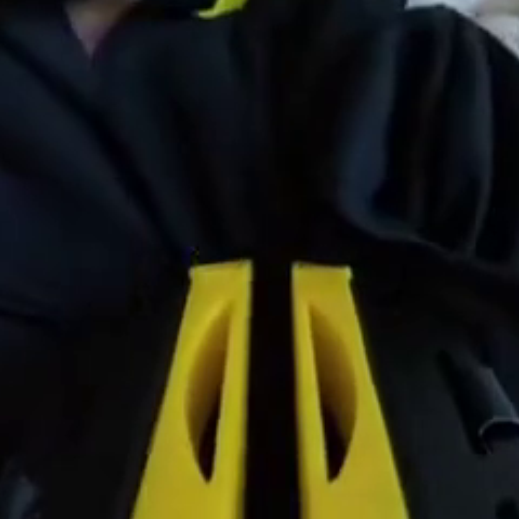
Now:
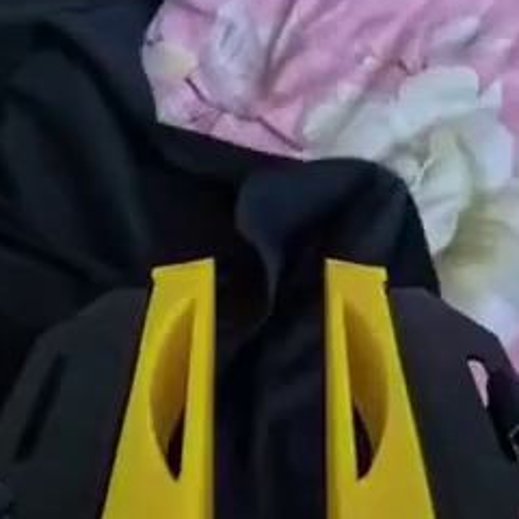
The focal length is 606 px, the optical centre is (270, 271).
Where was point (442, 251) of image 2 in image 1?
out of view
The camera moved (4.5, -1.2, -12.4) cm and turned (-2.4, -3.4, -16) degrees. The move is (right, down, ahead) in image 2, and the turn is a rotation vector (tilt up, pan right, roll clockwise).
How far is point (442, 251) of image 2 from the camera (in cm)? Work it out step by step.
Same point in image 1: out of view, so can't triangulate
Estimated depth ≈ 28.3 cm
